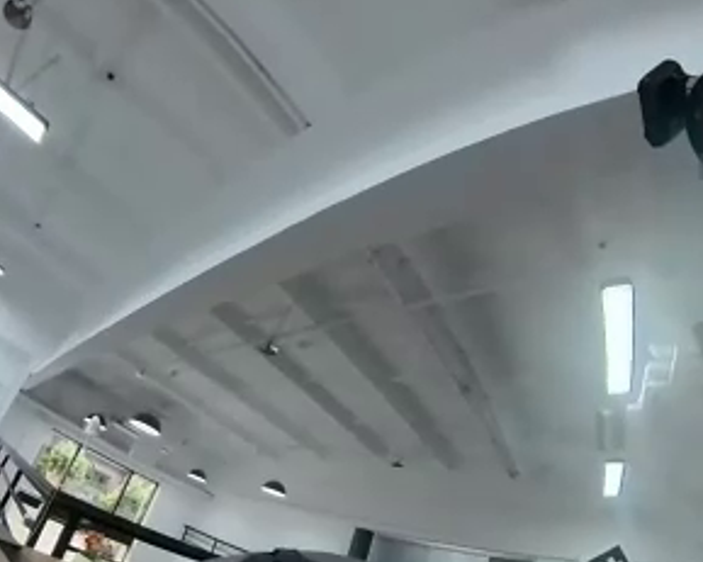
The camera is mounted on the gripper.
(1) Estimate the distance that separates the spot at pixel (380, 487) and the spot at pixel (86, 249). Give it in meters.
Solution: About 6.699m.
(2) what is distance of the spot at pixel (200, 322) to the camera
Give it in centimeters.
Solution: About 498.5cm.
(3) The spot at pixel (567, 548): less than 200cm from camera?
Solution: Nope.
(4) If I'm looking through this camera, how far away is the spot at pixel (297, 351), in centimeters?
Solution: About 501.7cm.
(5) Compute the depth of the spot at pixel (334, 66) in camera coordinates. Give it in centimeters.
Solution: About 218.0cm.
